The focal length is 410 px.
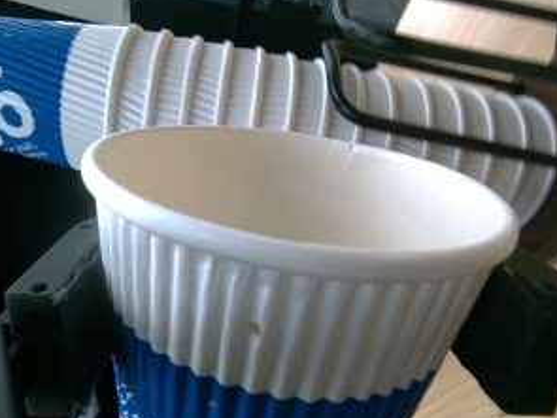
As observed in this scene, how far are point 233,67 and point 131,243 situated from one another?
14.5cm

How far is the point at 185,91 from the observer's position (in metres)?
0.173

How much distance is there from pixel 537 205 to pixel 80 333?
218 millimetres

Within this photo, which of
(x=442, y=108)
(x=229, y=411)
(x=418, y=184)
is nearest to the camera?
(x=229, y=411)

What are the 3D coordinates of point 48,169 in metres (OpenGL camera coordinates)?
(-0.769, 0.133, -1.303)

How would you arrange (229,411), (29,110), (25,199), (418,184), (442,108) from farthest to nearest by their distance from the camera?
1. (25,199)
2. (442,108)
3. (29,110)
4. (418,184)
5. (229,411)

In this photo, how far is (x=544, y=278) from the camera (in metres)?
0.072

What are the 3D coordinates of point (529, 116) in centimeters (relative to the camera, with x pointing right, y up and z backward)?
(12.1, 4.5, -21.1)

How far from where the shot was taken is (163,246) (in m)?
0.051

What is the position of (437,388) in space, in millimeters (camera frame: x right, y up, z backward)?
(107, -123, -288)

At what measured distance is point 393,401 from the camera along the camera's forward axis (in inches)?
2.48

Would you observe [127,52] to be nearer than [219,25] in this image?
Yes

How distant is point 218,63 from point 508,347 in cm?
15.4

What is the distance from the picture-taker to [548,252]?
0.213 metres

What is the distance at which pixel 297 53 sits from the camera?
4.648ft

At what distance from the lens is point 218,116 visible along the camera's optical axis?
6.91 inches

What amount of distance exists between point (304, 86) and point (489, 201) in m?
0.123

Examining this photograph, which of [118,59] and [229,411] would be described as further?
[118,59]

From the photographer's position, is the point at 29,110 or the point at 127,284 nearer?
the point at 127,284

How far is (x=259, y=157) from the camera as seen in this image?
0.322 feet

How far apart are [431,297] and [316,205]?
0.050 metres

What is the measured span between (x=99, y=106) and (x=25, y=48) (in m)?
0.042

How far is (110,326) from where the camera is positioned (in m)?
0.074
